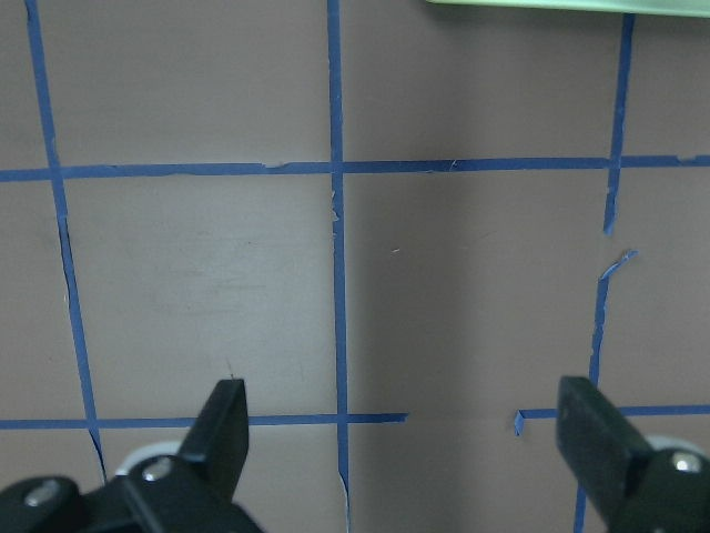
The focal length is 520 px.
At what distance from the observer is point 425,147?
44.1 cm

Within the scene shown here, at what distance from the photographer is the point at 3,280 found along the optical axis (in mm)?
461

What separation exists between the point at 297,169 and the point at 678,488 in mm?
388

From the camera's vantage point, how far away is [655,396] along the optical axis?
0.499 metres

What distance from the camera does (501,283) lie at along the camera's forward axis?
1.544ft

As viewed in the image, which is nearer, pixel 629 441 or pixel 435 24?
pixel 629 441

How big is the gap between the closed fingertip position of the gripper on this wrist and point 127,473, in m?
0.083

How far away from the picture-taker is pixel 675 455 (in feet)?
0.331

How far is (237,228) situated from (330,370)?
0.156 metres

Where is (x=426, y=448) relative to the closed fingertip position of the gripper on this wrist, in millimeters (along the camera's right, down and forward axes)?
(50, 141, 349)

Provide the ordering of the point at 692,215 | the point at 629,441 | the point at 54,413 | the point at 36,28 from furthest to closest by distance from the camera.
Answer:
the point at 54,413 > the point at 692,215 > the point at 36,28 > the point at 629,441

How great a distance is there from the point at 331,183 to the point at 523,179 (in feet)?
0.545

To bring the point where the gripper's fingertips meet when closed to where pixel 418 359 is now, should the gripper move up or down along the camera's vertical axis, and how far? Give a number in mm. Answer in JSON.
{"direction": "down", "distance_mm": 50}

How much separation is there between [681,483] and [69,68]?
48.6 centimetres

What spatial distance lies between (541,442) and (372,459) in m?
0.167

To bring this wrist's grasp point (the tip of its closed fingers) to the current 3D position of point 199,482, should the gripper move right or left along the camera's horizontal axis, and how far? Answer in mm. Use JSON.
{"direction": "left", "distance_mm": 42}

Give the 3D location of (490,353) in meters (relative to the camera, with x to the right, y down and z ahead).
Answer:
(0.119, 0.083, 0.486)

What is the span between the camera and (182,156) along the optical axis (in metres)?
0.438

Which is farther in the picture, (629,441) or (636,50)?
(636,50)

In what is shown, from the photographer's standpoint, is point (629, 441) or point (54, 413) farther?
point (54, 413)

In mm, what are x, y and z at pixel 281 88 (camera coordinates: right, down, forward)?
(-68, -145, 428)

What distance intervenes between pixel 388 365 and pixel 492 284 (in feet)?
0.398

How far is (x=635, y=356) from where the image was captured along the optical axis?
489 mm

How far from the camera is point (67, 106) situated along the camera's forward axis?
0.428 metres

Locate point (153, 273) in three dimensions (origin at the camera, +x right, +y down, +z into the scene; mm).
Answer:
(-186, 8, 460)

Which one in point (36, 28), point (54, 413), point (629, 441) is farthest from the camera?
point (54, 413)

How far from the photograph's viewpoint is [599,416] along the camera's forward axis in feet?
0.391
